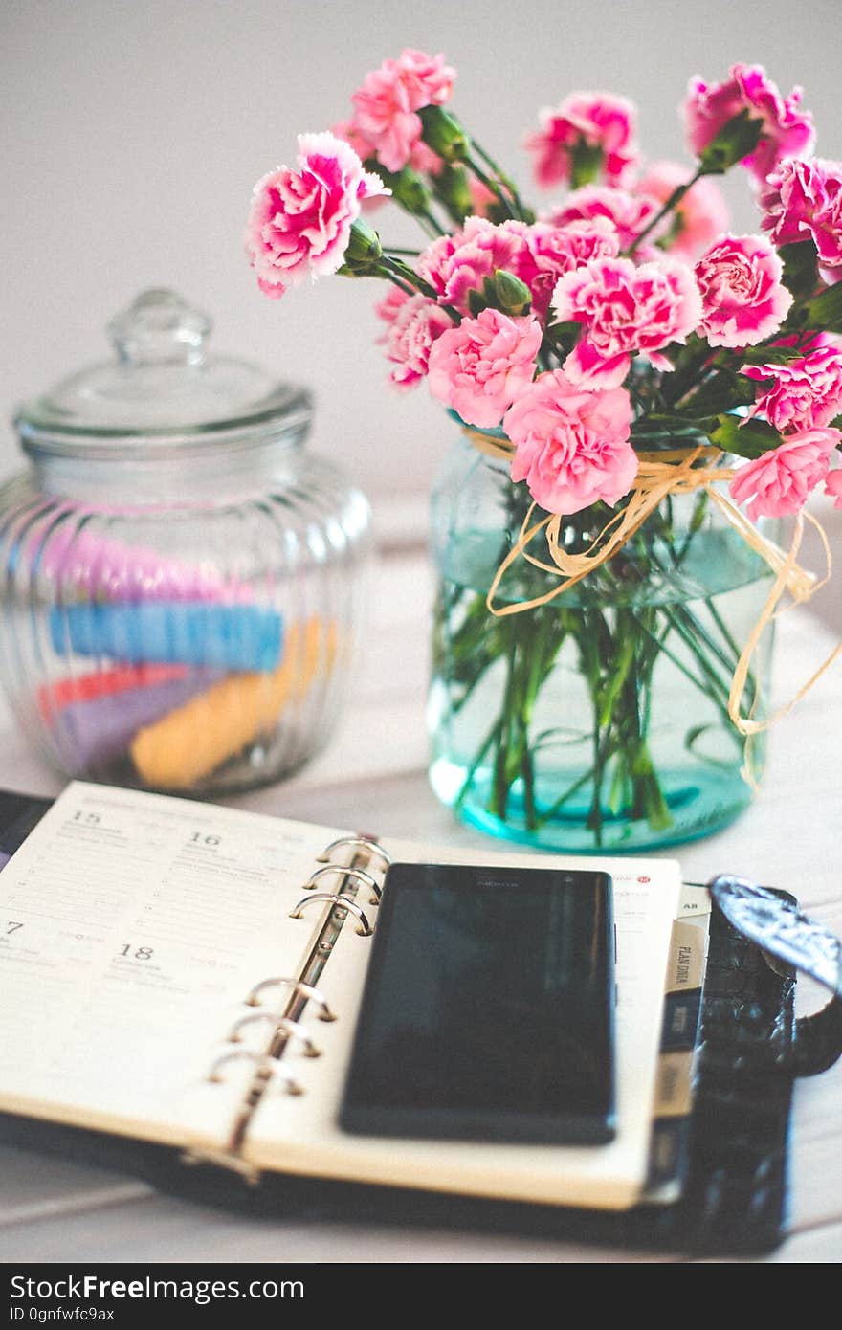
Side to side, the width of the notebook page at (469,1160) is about 99 millimetres.
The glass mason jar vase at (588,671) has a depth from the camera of 564 millimetres.
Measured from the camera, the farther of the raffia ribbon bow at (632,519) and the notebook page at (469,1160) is the raffia ribbon bow.
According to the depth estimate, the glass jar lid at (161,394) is 628 millimetres from the camera.
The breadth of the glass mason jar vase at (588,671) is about 118 millimetres.
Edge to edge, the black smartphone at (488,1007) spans 69 millimetres.
